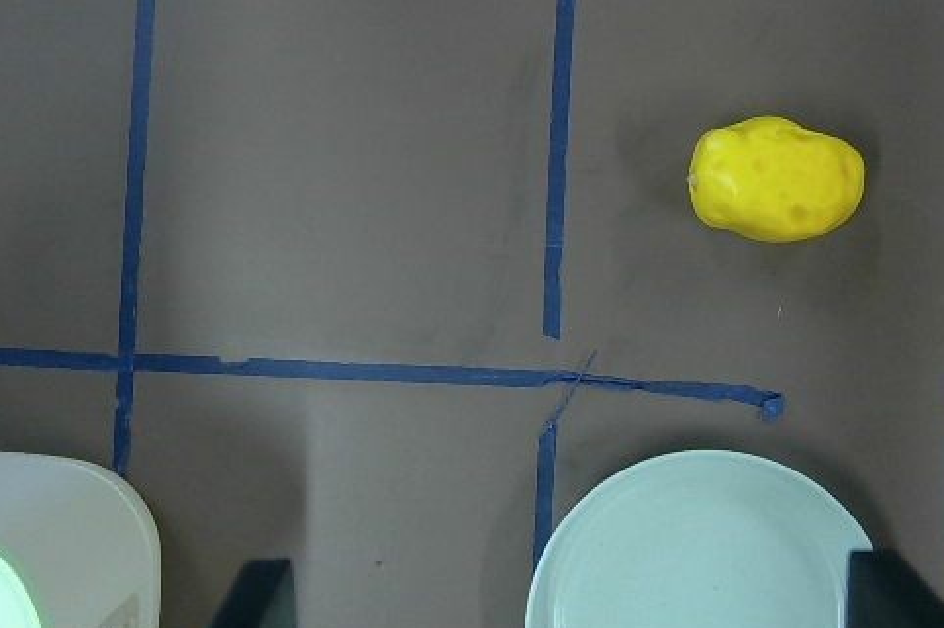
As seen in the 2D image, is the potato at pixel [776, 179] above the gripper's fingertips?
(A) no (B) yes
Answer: (B)
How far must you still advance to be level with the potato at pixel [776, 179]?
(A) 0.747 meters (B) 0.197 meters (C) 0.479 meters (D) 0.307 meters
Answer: (D)
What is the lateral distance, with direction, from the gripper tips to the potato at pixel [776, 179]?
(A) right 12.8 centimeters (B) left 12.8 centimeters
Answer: (A)
